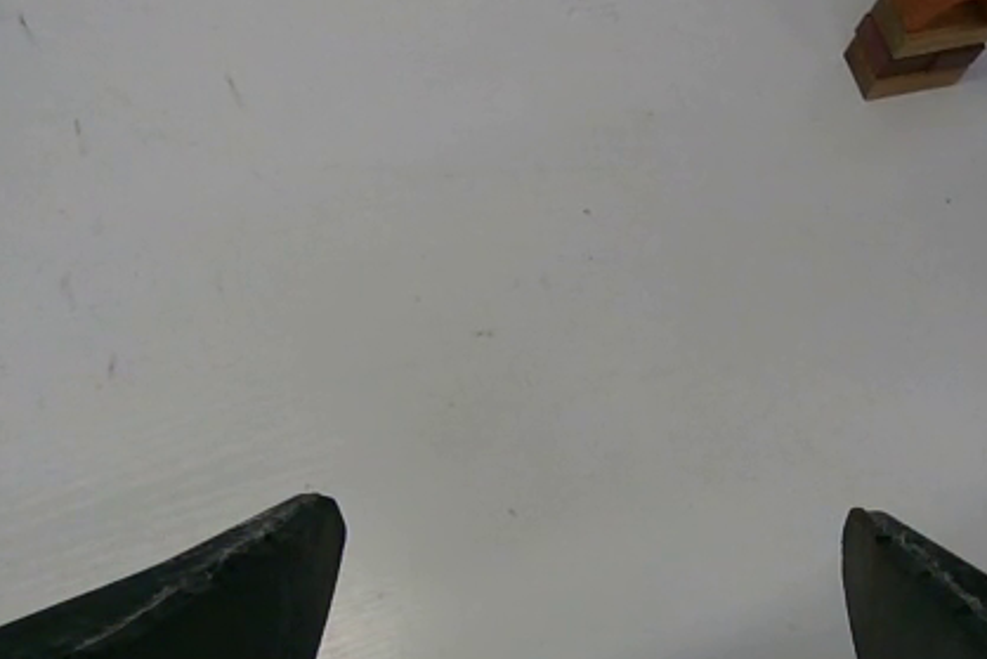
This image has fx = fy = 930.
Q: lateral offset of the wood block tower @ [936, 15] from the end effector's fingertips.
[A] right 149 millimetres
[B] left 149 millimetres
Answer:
[A] right 149 millimetres
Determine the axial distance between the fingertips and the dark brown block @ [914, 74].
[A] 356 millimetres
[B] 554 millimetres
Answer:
[A] 356 millimetres
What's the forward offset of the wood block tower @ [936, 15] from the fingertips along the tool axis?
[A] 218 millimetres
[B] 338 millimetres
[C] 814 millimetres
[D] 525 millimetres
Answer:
[B] 338 millimetres
